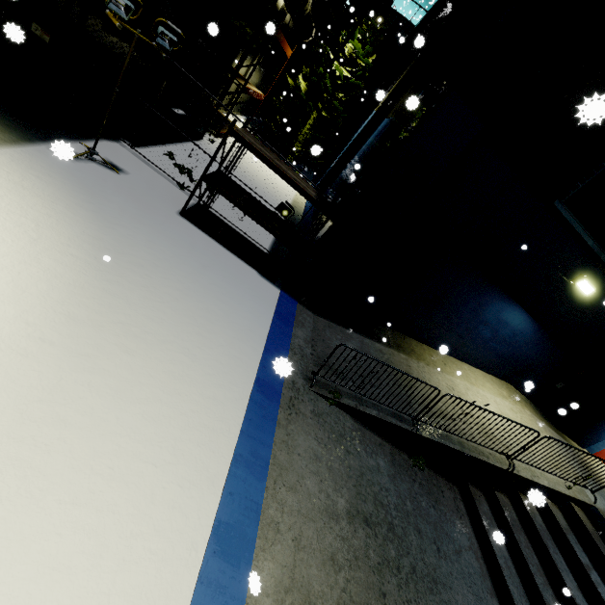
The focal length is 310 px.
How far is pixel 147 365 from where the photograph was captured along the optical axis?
369 centimetres

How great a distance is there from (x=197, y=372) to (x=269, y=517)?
1910 millimetres

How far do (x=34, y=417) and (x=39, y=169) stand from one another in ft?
13.6

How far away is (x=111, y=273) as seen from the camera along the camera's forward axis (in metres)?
4.30

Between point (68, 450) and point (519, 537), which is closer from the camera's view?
point (68, 450)

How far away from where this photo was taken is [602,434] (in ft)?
31.4

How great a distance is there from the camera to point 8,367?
2.77 metres

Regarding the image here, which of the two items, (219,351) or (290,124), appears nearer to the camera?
(219,351)

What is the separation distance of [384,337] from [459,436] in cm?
290

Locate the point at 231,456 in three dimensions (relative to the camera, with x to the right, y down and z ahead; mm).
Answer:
(-831, 1800, 3598)

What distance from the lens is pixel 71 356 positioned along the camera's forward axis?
10.5ft

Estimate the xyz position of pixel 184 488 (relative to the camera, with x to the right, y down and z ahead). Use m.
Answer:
(-1.17, 1.85, 3.04)

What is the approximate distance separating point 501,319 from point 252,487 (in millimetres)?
7873

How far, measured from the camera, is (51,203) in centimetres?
445

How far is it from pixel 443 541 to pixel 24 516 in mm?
5571

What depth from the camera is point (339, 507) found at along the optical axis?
4088 millimetres

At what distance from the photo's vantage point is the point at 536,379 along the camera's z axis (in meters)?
9.30

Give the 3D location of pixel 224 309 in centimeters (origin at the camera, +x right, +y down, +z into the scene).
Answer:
(-136, 13, 539)

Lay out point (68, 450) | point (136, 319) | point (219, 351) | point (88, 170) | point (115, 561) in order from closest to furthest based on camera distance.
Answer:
point (115, 561)
point (68, 450)
point (136, 319)
point (219, 351)
point (88, 170)

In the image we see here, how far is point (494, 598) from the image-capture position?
483 centimetres

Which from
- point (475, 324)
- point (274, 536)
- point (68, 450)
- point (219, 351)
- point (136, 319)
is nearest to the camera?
point (68, 450)

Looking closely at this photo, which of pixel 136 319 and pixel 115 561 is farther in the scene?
pixel 136 319

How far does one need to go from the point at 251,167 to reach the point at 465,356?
11154 mm
